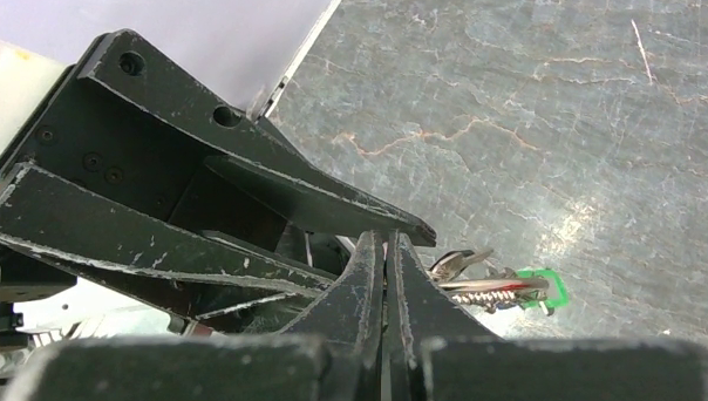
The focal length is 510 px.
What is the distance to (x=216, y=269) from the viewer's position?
15.1 centimetres

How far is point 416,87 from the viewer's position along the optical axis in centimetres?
58.2

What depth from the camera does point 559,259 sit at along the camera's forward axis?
1.508 feet

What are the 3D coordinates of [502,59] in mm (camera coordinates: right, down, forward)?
(159, -151, 525)

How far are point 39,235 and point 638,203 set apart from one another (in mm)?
441

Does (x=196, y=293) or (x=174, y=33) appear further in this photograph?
(x=174, y=33)

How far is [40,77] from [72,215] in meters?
0.05

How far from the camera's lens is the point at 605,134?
17.79 inches

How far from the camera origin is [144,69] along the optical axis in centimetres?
16.3

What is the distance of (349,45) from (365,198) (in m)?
0.53

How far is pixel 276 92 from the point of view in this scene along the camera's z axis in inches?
29.04

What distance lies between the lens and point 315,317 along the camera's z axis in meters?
0.09

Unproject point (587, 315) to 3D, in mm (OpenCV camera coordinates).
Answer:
(210, 103, 438)

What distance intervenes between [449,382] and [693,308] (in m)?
0.46

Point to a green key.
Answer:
(559,291)

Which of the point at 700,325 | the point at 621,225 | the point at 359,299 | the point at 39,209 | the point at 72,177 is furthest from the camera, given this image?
the point at 621,225

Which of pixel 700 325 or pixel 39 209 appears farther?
pixel 700 325

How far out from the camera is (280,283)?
0.16 m
